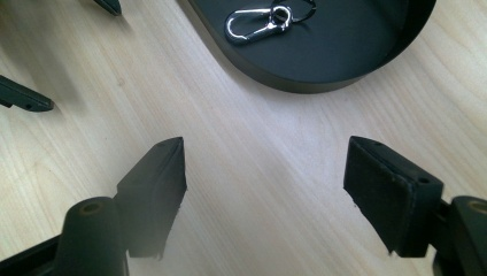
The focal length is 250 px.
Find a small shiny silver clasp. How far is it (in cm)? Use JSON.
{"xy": [279, 14], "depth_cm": 17.9}
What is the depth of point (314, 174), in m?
0.18
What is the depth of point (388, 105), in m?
0.18
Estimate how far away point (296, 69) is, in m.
0.18
